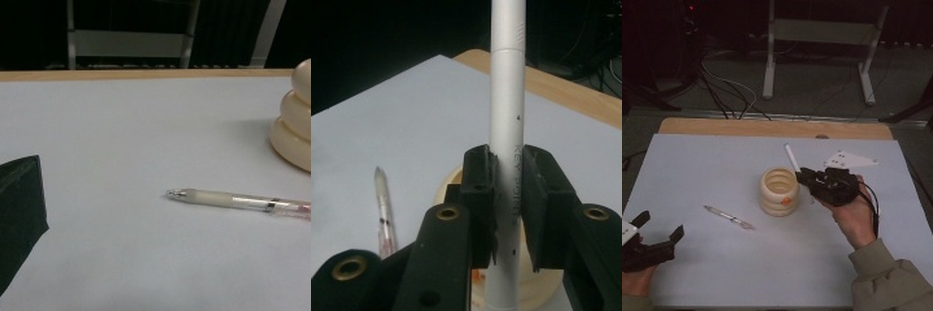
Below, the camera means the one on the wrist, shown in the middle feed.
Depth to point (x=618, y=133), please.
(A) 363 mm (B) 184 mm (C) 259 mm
A
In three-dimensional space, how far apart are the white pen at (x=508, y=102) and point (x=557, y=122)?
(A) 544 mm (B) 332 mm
B
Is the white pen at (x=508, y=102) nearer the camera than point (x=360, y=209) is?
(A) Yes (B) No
A
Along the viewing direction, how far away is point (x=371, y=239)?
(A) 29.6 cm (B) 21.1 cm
A
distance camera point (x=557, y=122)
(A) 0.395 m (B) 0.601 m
A
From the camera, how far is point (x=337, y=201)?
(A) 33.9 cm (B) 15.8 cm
A
